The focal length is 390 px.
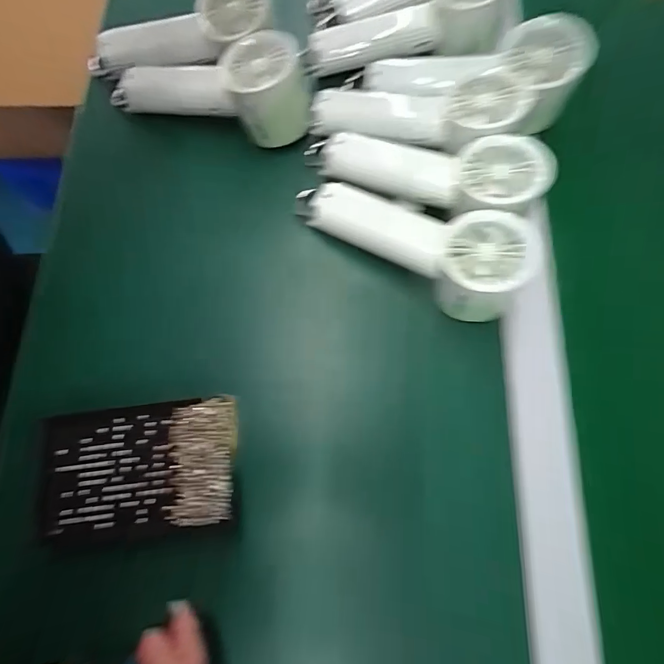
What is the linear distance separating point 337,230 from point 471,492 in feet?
1.65

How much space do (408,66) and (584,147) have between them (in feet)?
1.30

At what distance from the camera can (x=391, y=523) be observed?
614mm

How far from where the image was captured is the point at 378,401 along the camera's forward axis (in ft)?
2.40

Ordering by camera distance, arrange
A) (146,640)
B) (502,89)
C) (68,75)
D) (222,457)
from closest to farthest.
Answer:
(146,640)
(222,457)
(502,89)
(68,75)

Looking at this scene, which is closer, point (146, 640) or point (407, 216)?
point (146, 640)

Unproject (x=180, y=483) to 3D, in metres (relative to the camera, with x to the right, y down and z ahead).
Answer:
(-0.107, 0.107, 0.274)

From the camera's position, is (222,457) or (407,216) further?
(407,216)

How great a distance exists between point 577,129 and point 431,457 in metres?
0.56

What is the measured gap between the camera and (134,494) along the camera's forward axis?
27.7 centimetres

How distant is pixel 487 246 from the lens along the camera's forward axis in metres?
0.27

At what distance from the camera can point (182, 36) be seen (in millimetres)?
346

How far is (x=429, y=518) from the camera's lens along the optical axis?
0.61m

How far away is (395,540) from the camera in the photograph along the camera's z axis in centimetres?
59.1

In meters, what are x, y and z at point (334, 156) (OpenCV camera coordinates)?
(0.002, -0.150, 0.332)

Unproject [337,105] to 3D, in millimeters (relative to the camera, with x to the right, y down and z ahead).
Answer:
(5, -200, 342)

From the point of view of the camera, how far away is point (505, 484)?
0.60 metres

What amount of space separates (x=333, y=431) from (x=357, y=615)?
0.29 m

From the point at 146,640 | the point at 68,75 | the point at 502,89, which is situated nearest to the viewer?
the point at 146,640

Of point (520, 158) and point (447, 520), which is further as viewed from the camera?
point (447, 520)

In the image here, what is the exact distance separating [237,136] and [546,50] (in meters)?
0.28

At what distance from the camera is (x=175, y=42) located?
0.35 m

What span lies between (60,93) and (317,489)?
0.69 metres
